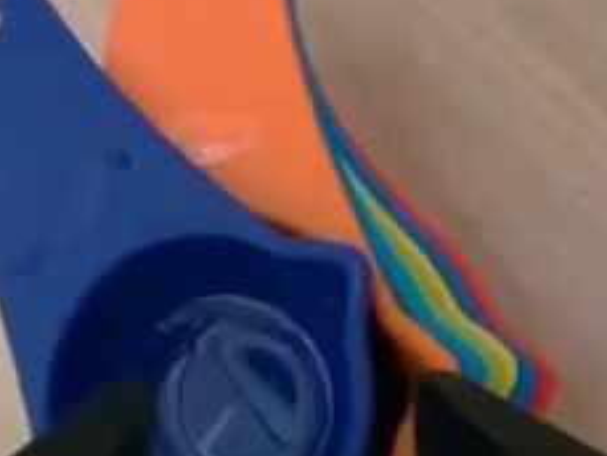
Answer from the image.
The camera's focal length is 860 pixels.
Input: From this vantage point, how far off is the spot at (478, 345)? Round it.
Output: 5 in
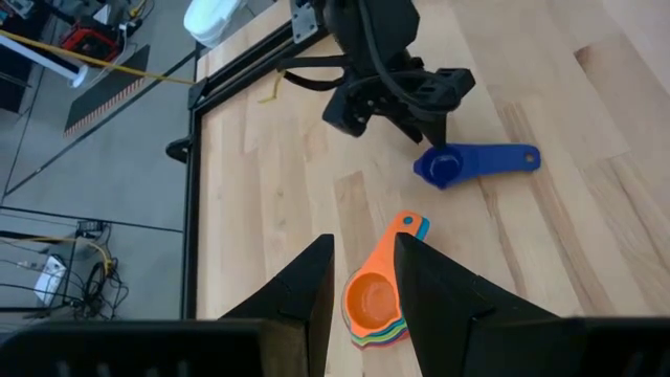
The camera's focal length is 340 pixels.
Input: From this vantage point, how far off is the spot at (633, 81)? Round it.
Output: 13 in
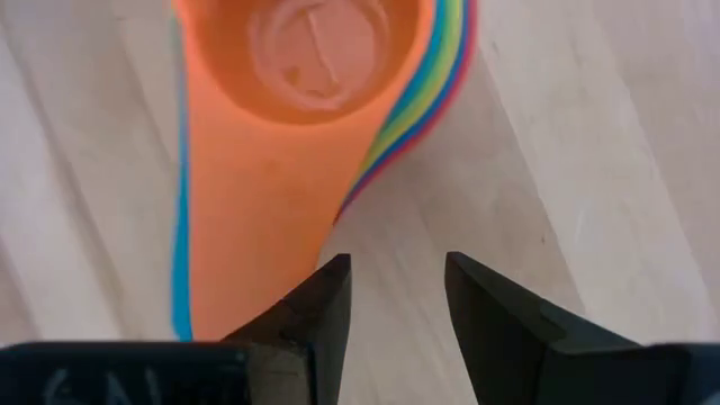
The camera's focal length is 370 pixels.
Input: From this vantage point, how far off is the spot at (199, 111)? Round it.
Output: 3 in
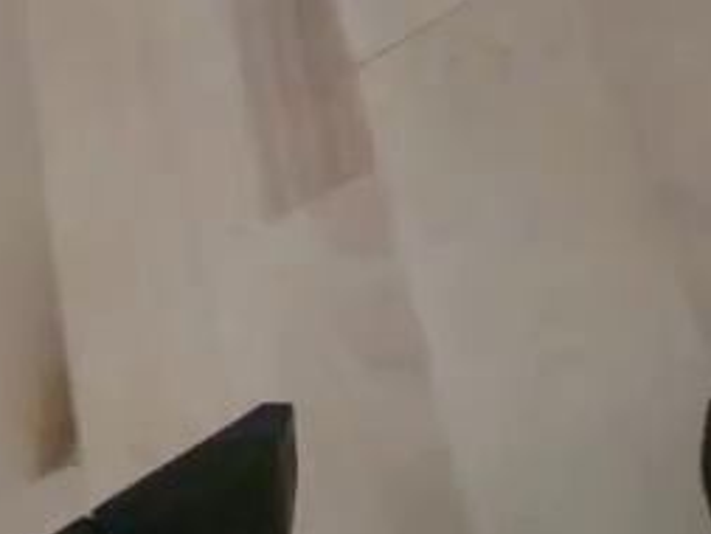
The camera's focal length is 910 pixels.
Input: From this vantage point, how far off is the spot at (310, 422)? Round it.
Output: 7 in
